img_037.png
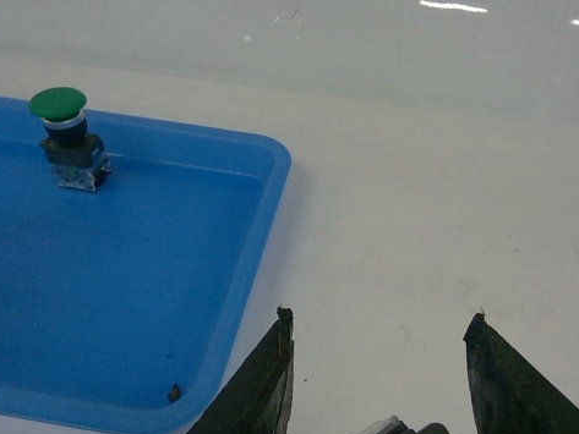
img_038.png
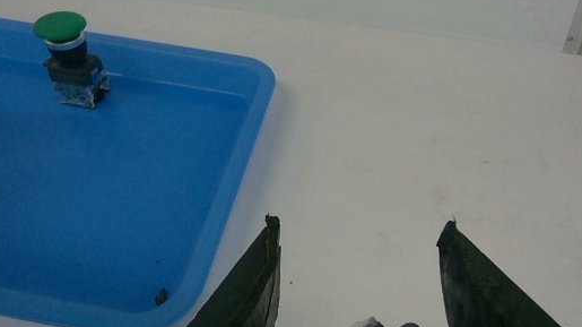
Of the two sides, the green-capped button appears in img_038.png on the left.
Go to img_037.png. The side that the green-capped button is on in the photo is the left.
